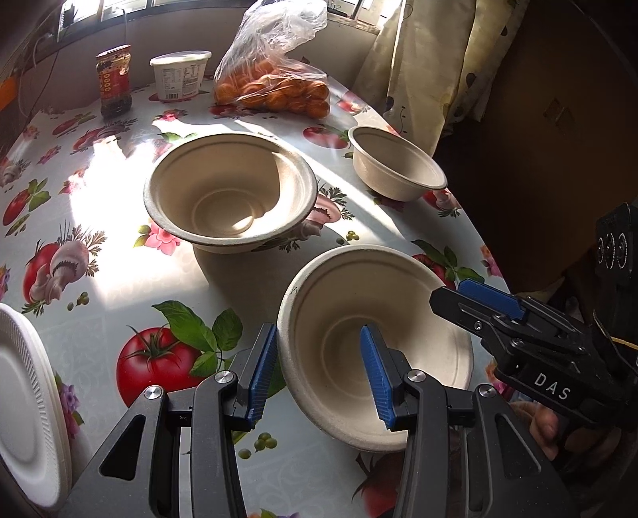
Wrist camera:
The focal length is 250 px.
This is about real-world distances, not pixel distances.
| point-to-point distance pixel (154, 130)–pixel (169, 249) | 0.229 m |
| depth at pixel (154, 130) | 0.253 m |
| nearer item, pixel (438, 357) vs pixel (223, 257) | pixel (438, 357) |
| spatial distance pixel (461, 340) to pixel (304, 67) | 0.471 m |
| camera proximity pixel (461, 340) vs pixel (304, 67) | pixel (461, 340) |
| closer to viewer pixel (478, 148) vs pixel (169, 249) | pixel (169, 249) |
| 3D dist pixel (223, 257) to pixel (478, 148) | 0.998 m |
